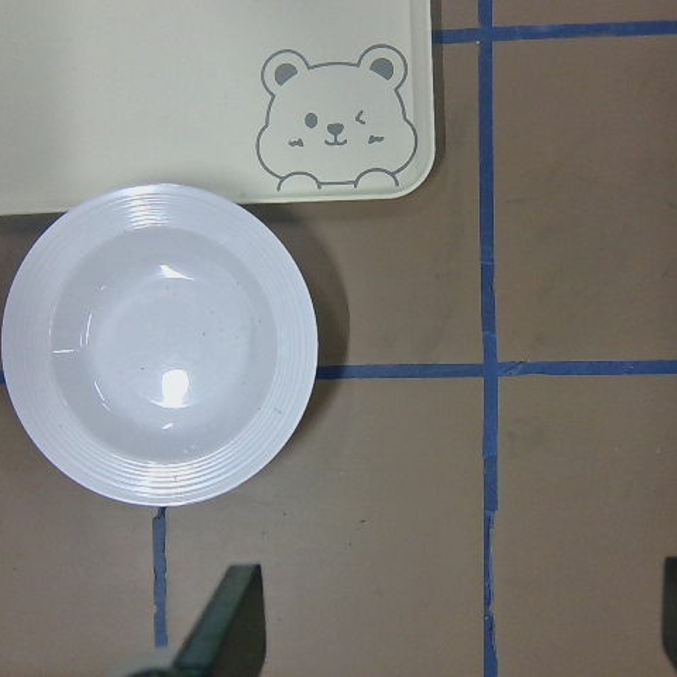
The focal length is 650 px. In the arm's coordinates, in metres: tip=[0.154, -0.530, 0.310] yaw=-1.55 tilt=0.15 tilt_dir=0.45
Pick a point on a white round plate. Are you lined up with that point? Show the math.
White round plate: pixel (158, 346)
Where the gripper would land: (457, 436)
Offset right in the image ≈ -0.216 m
Offset up in the image ≈ 0.069 m
Image right, in the arm's axes = (cos(yaw), sin(yaw)) = (cos(-1.55), sin(-1.55)) = (0.021, -1.000)
Image up, in the arm's axes = (-sin(yaw), cos(yaw)) = (1.000, 0.021)
Move = offset right × image right + offset up × image up = -0.216 × (0.021, -1.000) + 0.069 × (1.000, 0.021) = (0.064, 0.217) m
New position = tip + move = (0.154, -0.530) + (0.064, 0.217) = (0.218, -0.313) m
Length of the move = √(0.064² + 0.217²) = 0.226 m
Lined up (within 0.02 m)? 0.226 ≥ 0.02, so no
